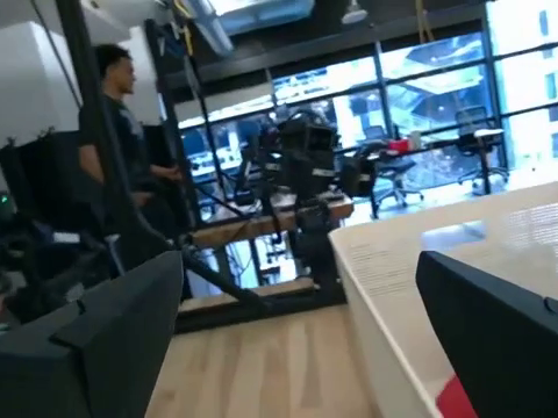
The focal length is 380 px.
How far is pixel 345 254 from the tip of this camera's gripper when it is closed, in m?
0.365

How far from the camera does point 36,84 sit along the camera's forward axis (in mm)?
3553

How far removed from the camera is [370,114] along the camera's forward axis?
441.6 cm

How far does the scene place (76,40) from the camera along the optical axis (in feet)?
2.276

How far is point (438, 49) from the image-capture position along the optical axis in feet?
13.909

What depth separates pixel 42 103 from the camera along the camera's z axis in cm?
357.2

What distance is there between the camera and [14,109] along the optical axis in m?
3.579

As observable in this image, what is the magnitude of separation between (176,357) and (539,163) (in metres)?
4.779

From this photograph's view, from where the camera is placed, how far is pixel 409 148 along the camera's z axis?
164.60 inches

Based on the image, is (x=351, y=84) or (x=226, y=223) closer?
(x=226, y=223)

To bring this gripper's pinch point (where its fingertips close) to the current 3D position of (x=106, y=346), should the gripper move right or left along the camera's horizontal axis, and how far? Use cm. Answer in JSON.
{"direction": "left", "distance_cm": 3.9}

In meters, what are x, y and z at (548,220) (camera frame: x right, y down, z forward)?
(0.321, 0.013, 0.451)

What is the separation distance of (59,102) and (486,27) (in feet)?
14.816

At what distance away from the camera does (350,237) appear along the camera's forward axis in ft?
1.525

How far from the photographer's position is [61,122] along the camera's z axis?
11.753 ft

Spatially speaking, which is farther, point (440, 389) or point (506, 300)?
point (440, 389)

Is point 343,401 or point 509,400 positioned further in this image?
point 343,401

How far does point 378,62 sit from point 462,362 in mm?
4686

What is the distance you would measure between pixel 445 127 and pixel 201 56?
2.940 m

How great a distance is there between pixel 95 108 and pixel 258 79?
393.1cm

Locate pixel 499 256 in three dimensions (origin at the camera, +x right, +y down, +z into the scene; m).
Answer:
(0.267, 0.057, 0.460)

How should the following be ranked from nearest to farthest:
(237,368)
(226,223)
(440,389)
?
(440,389) → (237,368) → (226,223)

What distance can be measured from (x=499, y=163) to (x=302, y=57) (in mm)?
2537

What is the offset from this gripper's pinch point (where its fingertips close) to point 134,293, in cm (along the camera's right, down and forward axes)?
(-3.8, -0.1, -3.3)

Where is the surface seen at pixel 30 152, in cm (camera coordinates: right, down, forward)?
(-222.6, -50.6, 334.1)

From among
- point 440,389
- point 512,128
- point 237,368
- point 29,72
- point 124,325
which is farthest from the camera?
point 512,128

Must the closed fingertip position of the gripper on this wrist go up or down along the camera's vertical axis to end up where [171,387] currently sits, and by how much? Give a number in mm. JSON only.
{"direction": "down", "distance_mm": 267}
